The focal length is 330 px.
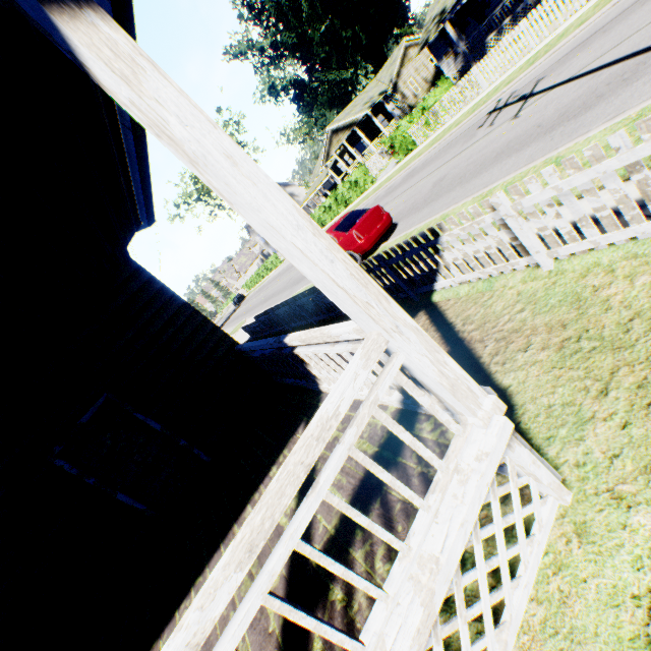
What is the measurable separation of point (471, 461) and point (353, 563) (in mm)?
1125

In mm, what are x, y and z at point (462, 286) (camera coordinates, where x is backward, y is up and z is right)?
(-5504, 662, 2313)

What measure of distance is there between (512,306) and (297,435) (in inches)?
132

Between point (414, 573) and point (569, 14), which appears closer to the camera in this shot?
point (414, 573)

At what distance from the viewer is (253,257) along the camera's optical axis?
259ft

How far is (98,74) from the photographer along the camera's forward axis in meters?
1.47

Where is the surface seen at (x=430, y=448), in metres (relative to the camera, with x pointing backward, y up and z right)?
(-2.47, -0.93, 0.80)

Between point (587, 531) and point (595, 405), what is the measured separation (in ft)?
3.37

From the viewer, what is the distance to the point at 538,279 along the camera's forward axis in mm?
4344

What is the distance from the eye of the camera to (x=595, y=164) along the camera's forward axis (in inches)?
123

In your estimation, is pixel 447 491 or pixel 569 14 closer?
pixel 447 491

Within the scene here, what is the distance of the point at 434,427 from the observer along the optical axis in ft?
8.46

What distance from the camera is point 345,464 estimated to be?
312 cm

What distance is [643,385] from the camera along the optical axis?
2.61 m

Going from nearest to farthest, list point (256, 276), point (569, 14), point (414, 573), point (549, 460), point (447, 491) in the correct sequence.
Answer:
point (414, 573) → point (447, 491) → point (549, 460) → point (569, 14) → point (256, 276)

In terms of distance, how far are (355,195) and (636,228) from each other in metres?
26.4

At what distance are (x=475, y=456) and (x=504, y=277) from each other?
3588mm

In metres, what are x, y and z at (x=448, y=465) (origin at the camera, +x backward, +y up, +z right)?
(-2.10, -0.90, 0.79)

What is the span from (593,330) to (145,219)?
5651mm

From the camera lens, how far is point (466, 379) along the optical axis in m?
2.12

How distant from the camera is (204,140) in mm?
1539

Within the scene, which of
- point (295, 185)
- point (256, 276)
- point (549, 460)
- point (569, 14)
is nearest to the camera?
point (549, 460)

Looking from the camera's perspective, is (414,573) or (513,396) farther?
(513,396)
